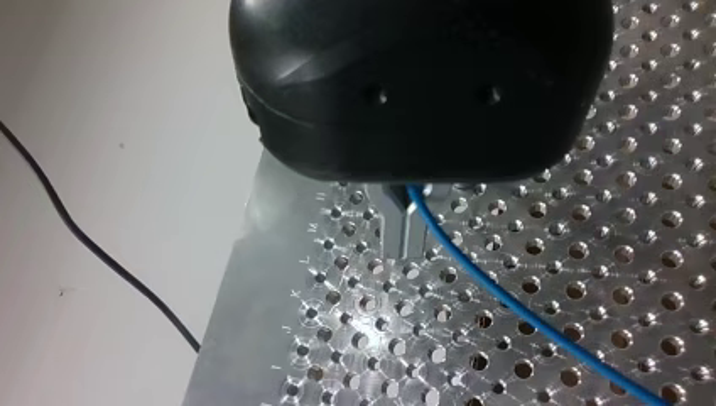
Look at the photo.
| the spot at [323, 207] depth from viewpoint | 30.3 centimetres. |
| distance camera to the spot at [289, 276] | 29.2 centimetres. |
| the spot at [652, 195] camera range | 25.1 centimetres. |
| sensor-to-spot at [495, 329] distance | 24.7 centimetres. |
